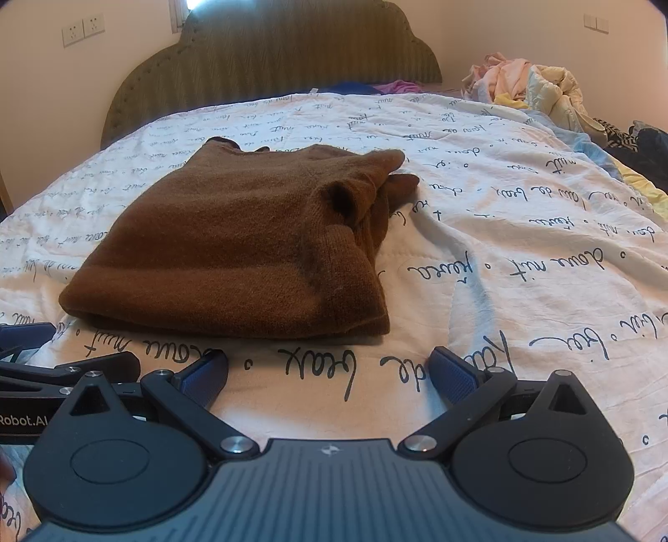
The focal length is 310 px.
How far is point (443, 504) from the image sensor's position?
39 mm

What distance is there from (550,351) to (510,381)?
0.252 ft

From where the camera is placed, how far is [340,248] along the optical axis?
138mm

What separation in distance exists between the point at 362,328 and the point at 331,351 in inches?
0.70

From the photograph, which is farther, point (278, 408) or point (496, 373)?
point (278, 408)

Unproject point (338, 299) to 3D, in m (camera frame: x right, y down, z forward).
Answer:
(0.003, 0.008, 0.130)

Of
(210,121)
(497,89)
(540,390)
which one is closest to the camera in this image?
(540,390)

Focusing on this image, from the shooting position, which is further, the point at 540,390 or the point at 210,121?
the point at 210,121

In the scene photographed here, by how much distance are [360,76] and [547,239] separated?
5.432ft

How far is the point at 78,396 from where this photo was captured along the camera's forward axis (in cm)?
6.2

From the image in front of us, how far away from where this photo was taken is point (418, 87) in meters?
0.99

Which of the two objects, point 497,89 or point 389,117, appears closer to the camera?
point 389,117

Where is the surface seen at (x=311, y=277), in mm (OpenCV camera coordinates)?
(-9, -1, 142)

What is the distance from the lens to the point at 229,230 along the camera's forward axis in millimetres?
170

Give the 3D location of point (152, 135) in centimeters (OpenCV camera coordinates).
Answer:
(-38.8, -31.4, 54.8)

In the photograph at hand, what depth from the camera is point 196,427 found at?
0.200 feet

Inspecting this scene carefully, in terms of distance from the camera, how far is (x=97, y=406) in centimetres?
6.7

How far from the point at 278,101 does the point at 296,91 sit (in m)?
0.80

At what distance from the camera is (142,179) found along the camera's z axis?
0.37 meters

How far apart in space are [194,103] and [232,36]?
13.17 inches

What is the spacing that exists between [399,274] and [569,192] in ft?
0.80

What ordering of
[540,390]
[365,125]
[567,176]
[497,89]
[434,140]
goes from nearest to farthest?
1. [540,390]
2. [567,176]
3. [434,140]
4. [365,125]
5. [497,89]

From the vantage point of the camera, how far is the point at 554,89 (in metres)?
0.54
